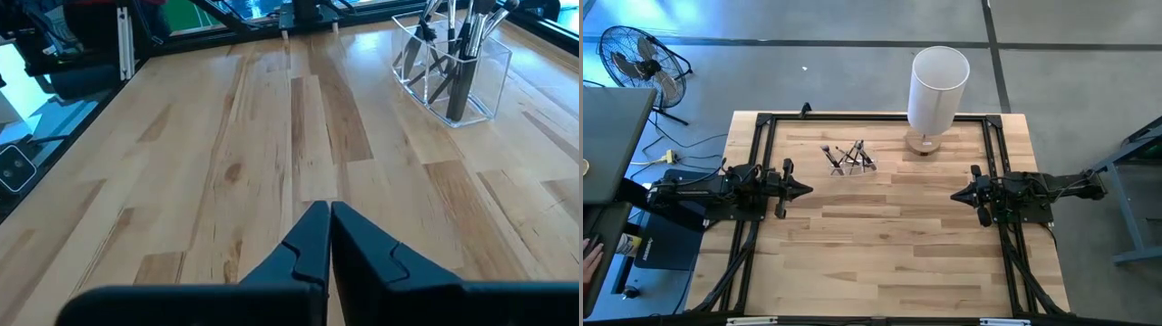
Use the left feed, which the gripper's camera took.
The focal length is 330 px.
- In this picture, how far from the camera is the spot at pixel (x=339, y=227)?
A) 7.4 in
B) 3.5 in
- B
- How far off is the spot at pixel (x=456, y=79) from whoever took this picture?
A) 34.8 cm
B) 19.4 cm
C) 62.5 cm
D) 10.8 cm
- A
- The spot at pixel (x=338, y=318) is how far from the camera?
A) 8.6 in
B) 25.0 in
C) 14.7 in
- A
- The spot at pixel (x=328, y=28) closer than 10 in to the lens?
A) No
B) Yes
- A
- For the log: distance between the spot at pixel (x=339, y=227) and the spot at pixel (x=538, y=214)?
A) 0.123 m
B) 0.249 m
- B
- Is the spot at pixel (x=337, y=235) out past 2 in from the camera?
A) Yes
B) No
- A
